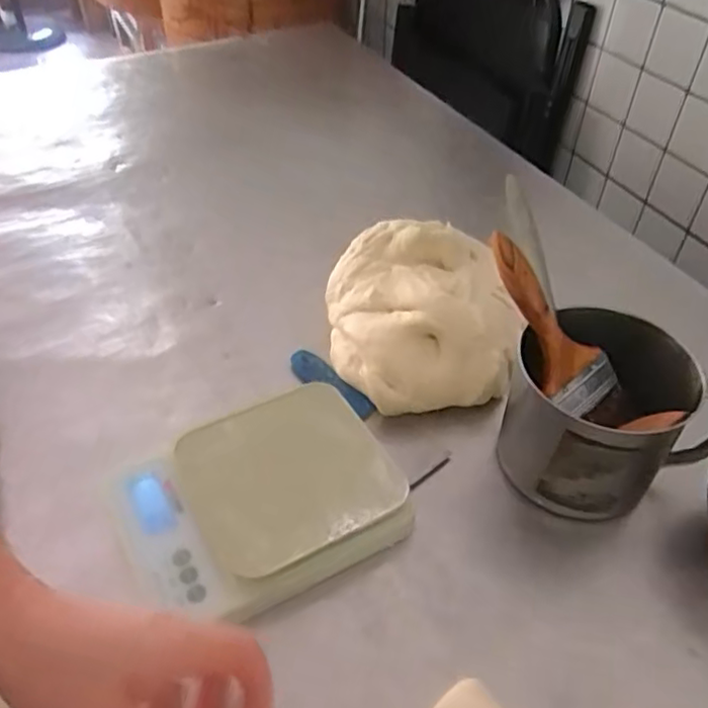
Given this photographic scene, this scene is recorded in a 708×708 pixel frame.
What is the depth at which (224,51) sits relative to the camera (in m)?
1.262

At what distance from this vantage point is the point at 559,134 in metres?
1.280

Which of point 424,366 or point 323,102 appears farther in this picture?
point 323,102

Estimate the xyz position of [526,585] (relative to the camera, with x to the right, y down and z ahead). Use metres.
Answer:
(0.122, 0.164, 0.458)

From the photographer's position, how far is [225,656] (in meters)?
0.331

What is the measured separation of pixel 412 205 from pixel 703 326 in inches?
14.45

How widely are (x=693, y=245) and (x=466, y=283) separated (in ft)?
2.334

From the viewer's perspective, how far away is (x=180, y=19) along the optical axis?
1.618m

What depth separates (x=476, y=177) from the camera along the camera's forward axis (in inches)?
33.37

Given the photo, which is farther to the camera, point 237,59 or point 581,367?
point 237,59

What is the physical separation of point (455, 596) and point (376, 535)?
7.1 centimetres

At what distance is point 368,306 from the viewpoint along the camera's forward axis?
1.907ft

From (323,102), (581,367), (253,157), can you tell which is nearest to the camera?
(581,367)

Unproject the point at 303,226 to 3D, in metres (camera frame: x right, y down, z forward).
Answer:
(-0.059, -0.151, 0.764)

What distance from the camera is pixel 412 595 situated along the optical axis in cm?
44.5

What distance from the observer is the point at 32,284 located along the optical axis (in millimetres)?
691

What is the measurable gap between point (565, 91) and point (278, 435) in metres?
1.056

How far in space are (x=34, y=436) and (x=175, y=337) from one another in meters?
0.150

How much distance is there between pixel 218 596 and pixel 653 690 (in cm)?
28.1

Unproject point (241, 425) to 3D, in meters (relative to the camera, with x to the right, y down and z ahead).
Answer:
(-0.089, 0.056, 0.509)

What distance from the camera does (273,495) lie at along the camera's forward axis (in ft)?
1.519

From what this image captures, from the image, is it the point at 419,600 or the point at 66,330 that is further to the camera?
the point at 66,330

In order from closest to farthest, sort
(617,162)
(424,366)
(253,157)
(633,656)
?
(633,656), (424,366), (253,157), (617,162)
